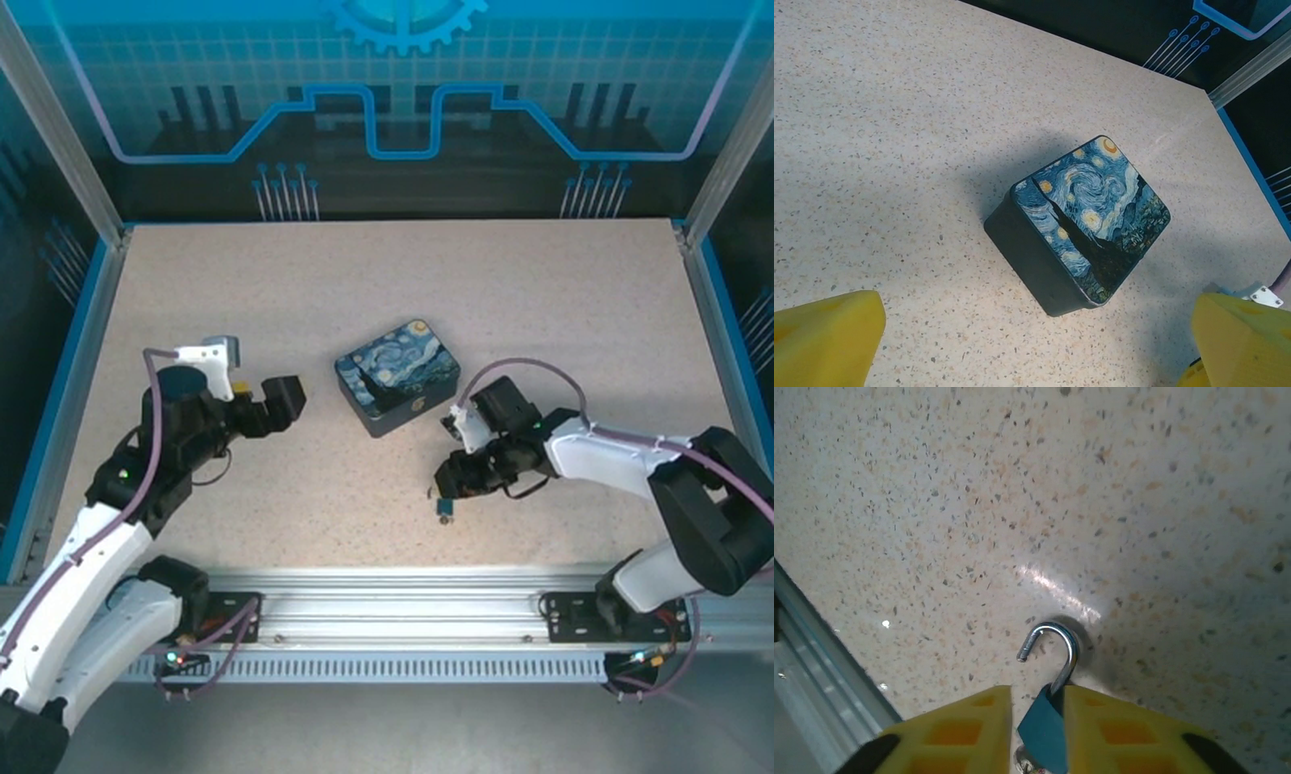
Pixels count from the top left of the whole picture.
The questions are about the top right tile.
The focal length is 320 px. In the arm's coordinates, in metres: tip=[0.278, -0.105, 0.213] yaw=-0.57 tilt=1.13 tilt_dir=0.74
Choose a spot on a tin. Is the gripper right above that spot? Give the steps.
Tin: at (1085, 222)
Spot straight below the gripper: (912, 363)
Gap right in the image ≈ 0.118 m
Gap up in the image ≈ 0.120 m
Image right, in the arm's axes = (cos(yaw), sin(yaw)) = (cos(-0.57), sin(-0.57)) = (0.842, -0.540)
Image up, in the arm's axes = (-sin(yaw), cos(yaw)) = (0.540, 0.842)
Move = gap right × image right + gap up × image up = 0.118 × (0.842, -0.540) + 0.120 × (0.540, 0.842) = (0.164, 0.037) m
Goal = tip + move = (0.278, -0.105) + (0.164, 0.037) = (0.442, -0.068) m
Distance to move = √(0.164² + 0.037²) = 0.168 m
Lined up (within 0.02 m)? 0.168 ≥ 0.02, so no
